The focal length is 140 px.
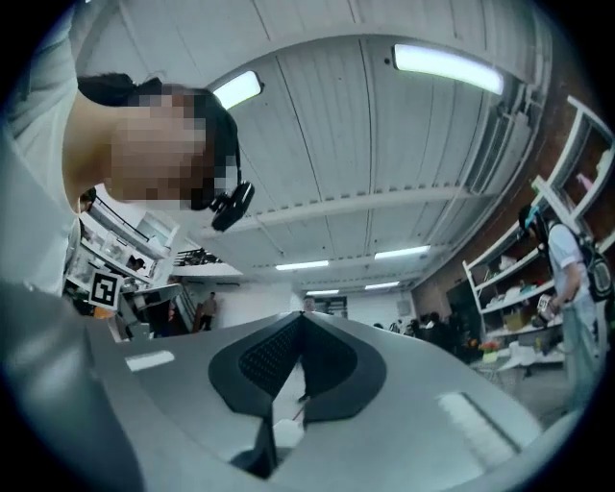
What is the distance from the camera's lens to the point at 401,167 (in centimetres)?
160.1

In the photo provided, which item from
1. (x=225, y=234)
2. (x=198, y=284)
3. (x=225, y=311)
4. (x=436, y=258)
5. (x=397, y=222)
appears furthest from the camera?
(x=198, y=284)

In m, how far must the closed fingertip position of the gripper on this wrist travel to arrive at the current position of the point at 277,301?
5.358

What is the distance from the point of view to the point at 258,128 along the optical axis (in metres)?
1.289

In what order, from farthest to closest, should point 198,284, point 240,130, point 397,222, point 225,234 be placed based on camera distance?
point 198,284 → point 225,234 → point 397,222 → point 240,130

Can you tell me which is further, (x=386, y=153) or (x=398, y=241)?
(x=398, y=241)

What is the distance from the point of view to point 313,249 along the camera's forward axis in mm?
3467

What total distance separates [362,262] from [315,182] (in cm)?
269.8

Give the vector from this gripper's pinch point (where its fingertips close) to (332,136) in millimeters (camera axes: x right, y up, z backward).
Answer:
(301, 1214, -1271)

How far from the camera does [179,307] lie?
4.058 metres

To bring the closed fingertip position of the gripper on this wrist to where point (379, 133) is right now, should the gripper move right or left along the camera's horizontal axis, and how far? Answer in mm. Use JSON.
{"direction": "right", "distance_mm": 821}

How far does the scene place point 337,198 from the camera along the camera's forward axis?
84.25 inches

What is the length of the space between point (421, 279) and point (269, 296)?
19.966 feet

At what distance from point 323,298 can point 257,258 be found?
4.329m

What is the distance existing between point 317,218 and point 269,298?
386.2cm

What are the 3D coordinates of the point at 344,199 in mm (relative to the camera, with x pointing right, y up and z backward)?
(591, 650, -2099)

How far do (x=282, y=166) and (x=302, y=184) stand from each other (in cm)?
37.2

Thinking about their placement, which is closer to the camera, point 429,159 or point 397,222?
point 429,159

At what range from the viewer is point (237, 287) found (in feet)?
18.144

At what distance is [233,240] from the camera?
10.510ft

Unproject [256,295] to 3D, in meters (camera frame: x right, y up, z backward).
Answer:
(-1.881, -2.033, -5.226)

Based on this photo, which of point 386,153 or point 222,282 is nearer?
point 386,153

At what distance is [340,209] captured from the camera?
6.813 feet

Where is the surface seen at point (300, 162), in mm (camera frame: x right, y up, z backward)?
(-61, 985, -1663)

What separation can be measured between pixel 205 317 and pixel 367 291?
714.6 centimetres

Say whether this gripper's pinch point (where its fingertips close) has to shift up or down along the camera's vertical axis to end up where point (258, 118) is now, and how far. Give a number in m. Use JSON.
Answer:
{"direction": "up", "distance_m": 1.341}

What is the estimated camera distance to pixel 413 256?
374.4 centimetres
